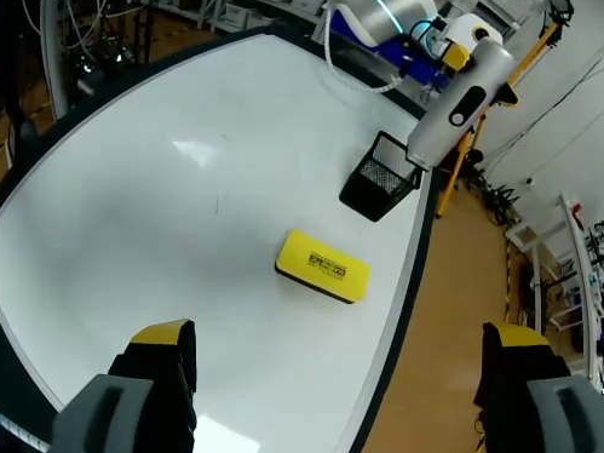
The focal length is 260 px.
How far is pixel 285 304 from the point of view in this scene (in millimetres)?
279

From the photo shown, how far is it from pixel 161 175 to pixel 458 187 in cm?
228.6

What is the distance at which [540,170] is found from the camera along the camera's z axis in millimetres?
1696

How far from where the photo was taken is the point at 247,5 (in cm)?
167.1

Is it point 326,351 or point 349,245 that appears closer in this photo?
point 326,351

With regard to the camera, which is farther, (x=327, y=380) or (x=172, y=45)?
(x=172, y=45)

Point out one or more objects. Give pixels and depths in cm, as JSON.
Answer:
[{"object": "eraser", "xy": [322, 264], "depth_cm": 28.7}]

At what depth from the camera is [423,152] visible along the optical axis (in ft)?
0.899

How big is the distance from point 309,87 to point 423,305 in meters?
1.260

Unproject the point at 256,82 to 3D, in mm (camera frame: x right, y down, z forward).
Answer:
(-103, -288, 457)

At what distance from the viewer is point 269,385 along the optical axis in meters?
0.229

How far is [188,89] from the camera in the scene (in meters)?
0.393

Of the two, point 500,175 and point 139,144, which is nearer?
point 139,144

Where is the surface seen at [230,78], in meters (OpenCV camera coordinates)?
(-0.155, -0.295, 0.442)

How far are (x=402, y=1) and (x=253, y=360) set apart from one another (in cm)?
61.0

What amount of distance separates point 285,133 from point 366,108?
9.78 inches

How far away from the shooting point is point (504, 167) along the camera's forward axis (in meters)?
1.935

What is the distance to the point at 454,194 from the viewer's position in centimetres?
186.3
